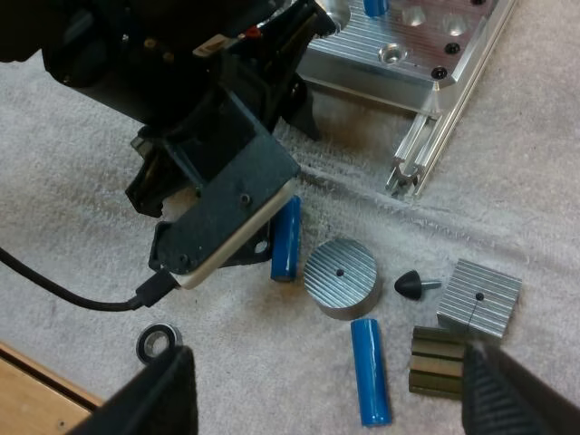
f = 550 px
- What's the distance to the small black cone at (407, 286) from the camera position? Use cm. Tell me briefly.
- From the viewpoint of this photo, the small black cone at (407, 286) is 36.4 cm away.
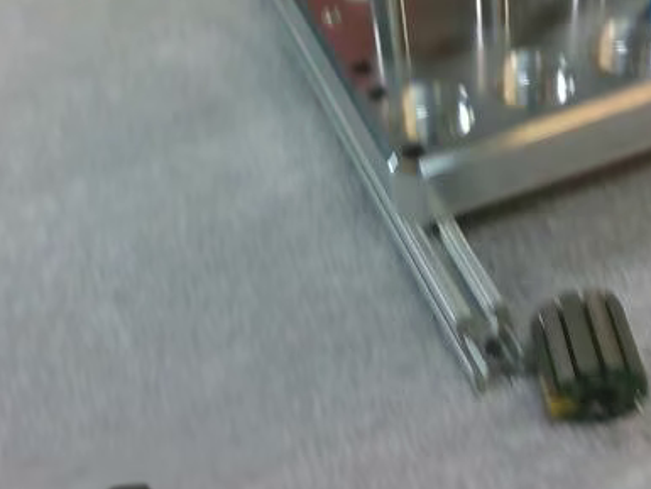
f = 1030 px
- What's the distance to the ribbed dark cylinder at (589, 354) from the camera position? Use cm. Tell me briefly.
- From the viewpoint of this photo, the ribbed dark cylinder at (589, 354) is 39.3 cm away.
